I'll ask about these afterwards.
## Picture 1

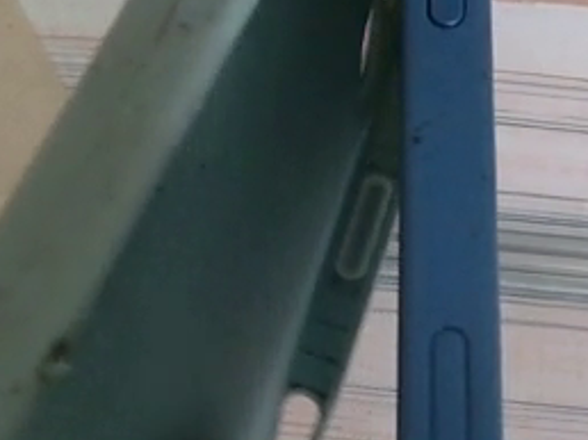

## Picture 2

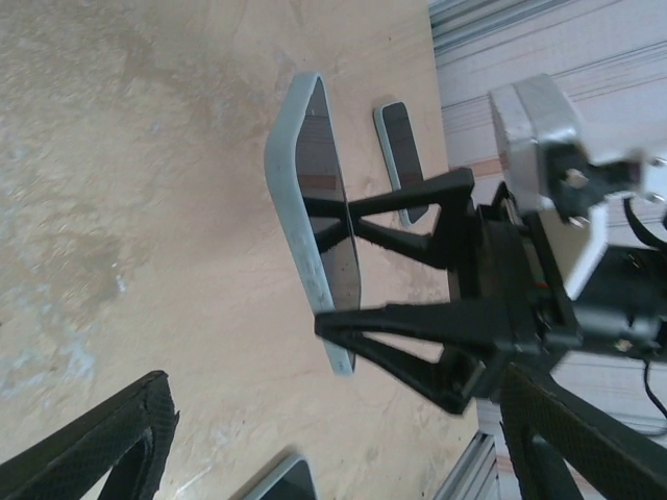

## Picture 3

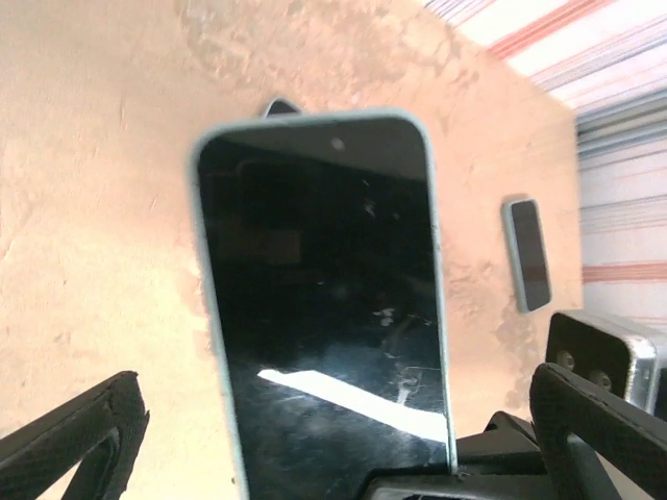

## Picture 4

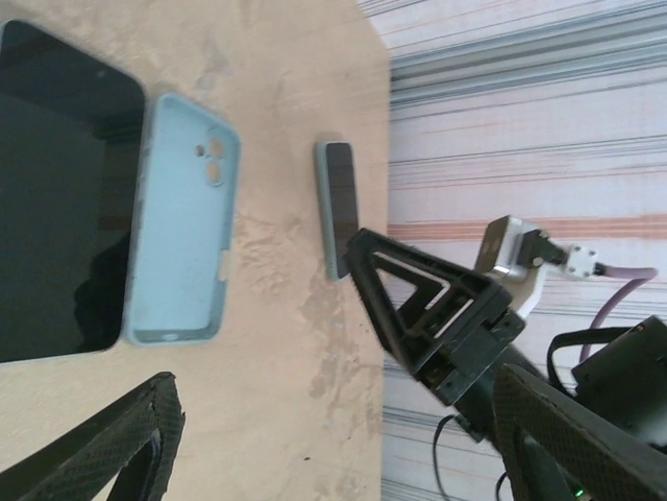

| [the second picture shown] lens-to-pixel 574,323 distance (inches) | 6 |
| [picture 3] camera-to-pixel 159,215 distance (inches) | 11 |
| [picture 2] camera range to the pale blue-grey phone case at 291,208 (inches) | 6 |
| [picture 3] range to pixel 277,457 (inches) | 5 |
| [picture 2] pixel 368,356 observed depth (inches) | 7 |
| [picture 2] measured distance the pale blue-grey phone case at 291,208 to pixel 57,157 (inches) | 6 |
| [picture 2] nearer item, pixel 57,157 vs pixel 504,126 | pixel 504,126 |
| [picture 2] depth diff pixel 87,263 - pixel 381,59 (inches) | -11 |
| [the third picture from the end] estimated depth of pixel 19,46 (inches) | 8 |
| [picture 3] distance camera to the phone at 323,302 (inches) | 5 |
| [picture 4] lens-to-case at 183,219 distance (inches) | 10 |
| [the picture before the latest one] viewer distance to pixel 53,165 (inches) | 10 |
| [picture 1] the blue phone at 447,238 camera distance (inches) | 3 |
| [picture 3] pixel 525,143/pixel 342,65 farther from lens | pixel 525,143 |
